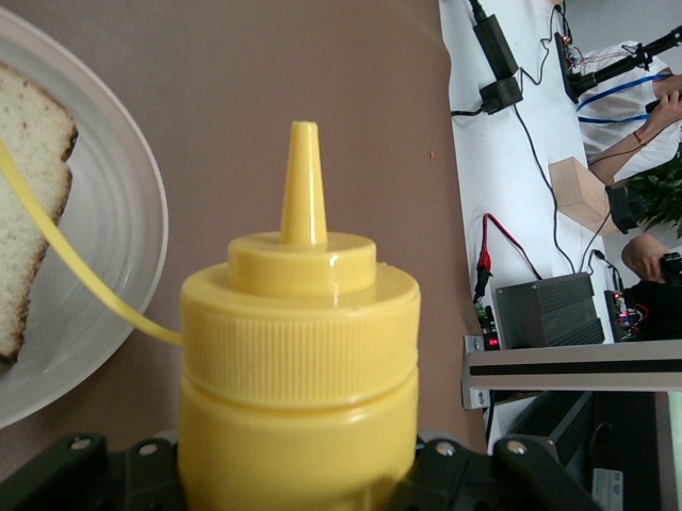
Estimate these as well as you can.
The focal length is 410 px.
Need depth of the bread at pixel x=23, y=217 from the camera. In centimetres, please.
Approximately 19.0 cm
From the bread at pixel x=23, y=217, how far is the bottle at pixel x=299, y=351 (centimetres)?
Approximately 18.3 cm
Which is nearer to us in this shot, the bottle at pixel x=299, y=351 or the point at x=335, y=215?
The bottle at pixel x=299, y=351
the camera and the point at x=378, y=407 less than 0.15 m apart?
Yep
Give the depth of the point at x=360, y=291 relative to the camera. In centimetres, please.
Approximately 9.2 cm
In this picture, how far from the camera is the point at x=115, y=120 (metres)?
Approximately 0.226 m
